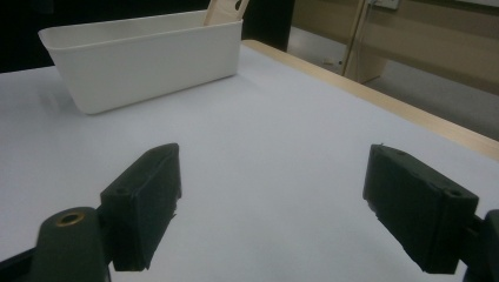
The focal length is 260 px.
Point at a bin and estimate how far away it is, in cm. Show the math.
Position in the image: (147, 58)
Endpoints: (61, 72), (239, 42)
Size in the image = √((239 − 61)² + (72 − 42)²) = 181 px
True size ≈ 25.4 cm
Depth = focal length × true size ÷ size in the image = 260 × 25.4 ÷ 181 = 36.5 cm
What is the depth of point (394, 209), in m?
0.084
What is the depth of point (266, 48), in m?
0.666
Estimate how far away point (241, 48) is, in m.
0.577
